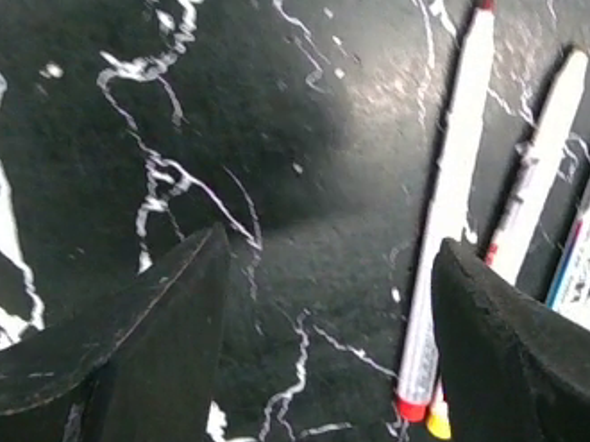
Report the depth value at the point at (x=531, y=52). Measure in inches. Tell me briefly.
Answer:
The depth is 7.6 inches.
Report the depth value at the point at (x=297, y=426). Measure in inches. Tell me briefly.
Answer:
The depth is 9.2 inches.
Report the depth value at the point at (x=163, y=178). Measure in inches. Tell me briefly.
Answer:
The depth is 7.8 inches.
Report the depth value at the point at (x=510, y=24). Measure in inches. Tell me briefly.
Answer:
The depth is 7.5 inches.
Report the depth value at the point at (x=267, y=271). Measure in inches. Tell me briefly.
Answer:
The depth is 8.3 inches.
Report the depth value at the point at (x=331, y=310). Measure in inches. Tell me briefly.
Answer:
The depth is 8.6 inches.
Range to the point at (x=451, y=271) (inches)? Tell me briefly.
Answer:
4.7 inches from the camera.
Checking: how far is the point at (x=451, y=271) from the point at (x=531, y=52) (inches)? Tell me briefly.
Answer:
Close to 4.0 inches.
